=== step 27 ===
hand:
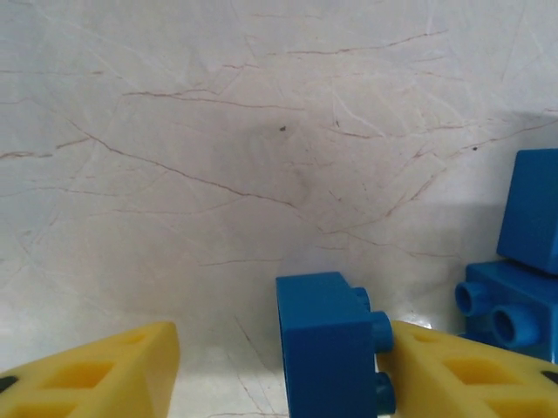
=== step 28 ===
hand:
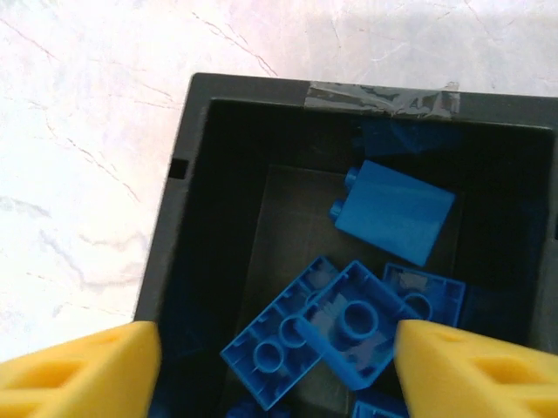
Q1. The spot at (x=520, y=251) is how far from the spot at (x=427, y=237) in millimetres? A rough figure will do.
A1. 34 mm

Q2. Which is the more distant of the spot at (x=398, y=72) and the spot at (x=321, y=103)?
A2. The spot at (x=398, y=72)

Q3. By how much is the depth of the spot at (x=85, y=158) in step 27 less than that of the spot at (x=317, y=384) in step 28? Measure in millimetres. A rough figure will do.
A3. 70 mm

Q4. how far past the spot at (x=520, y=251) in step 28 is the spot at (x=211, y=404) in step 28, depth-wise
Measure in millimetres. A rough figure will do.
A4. 60 mm

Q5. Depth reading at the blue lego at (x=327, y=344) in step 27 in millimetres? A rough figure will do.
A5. 68 mm

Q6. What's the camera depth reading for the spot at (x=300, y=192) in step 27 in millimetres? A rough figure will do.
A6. 98 mm

